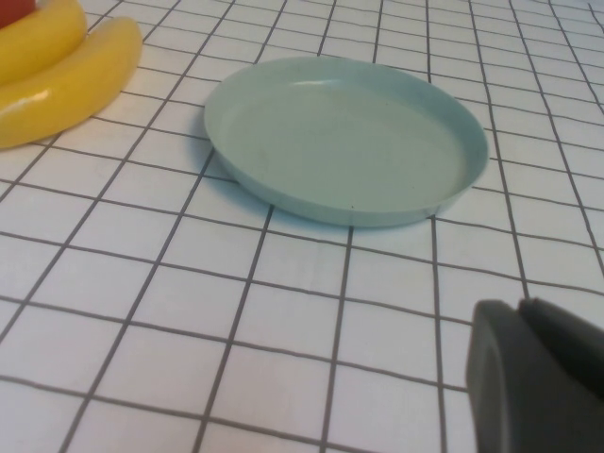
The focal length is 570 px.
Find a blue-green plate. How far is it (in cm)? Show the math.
Location: (344, 137)
Opposite edges: (204, 119), (486, 166)
Apparent span = sqrt((486 - 204)^2 + (166 - 119)^2) = 286 px
Actual span: about 18.8 cm
Depth = focal length * actual span / apparent span = 570 * 18.8 / 286 = 37.5 cm
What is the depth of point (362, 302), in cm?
30.2
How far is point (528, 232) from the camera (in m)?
0.36
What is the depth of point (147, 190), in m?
0.35
